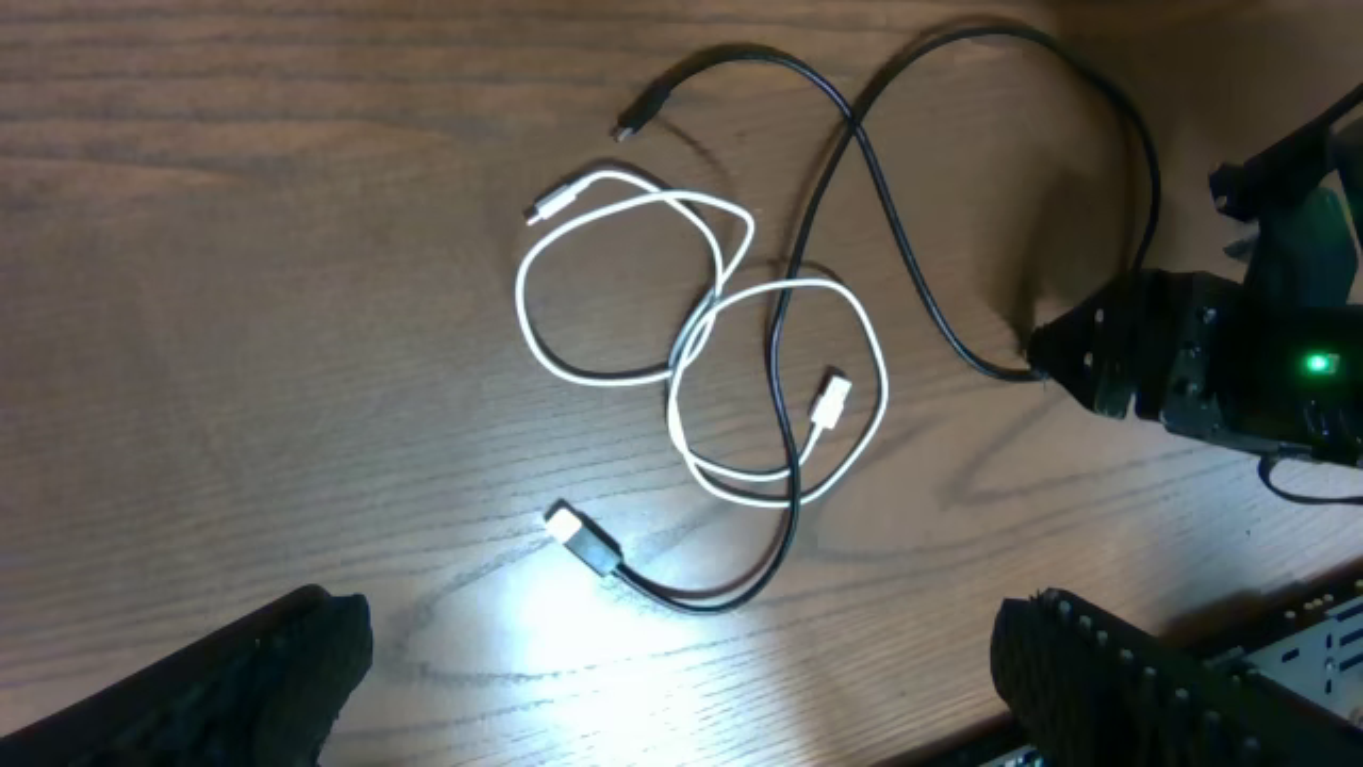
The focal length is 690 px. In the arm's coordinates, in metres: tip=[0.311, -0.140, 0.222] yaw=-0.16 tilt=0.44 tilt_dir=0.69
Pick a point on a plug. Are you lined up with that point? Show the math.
Plug: at (576, 531)
Where the gripper would land: (534, 395)
Error right in the image ≈ 0.018 m
Error up in the image ≈ -0.065 m
Image right, in the arm's axes = (cos(yaw), sin(yaw)) = (cos(-0.16), sin(-0.16)) = (0.987, -0.159)
Image up, in the arm's axes = (-sin(yaw), cos(yaw)) = (0.159, 0.987)
Move = error right * image right + error up * image up = 0.018 * (0.987, -0.159) + (-0.065) * (0.159, 0.987) = (0.007, -0.067) m
New position = tip + move = (0.311, -0.140) + (0.007, -0.067) = (0.318, -0.207) m
Distance to move = sqrt(0.007^2 + (-0.067)^2) = 0.067 m
Lined up (within 0.02 m)? 0.067 >= 0.02, so no
